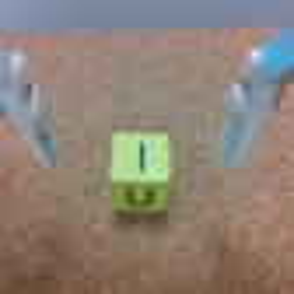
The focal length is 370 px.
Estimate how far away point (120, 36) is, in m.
0.333
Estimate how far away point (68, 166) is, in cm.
24.9
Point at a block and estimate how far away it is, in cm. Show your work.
Location: (141, 176)
Edge pixels: (140, 134), (140, 211)
Size in the image = 211 - 134 = 77 px
True size ≈ 4.7 cm
Distance = focal length × true size / size in the image = 370 × 4.7 / 77 = 22.6 cm
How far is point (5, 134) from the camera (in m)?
0.263
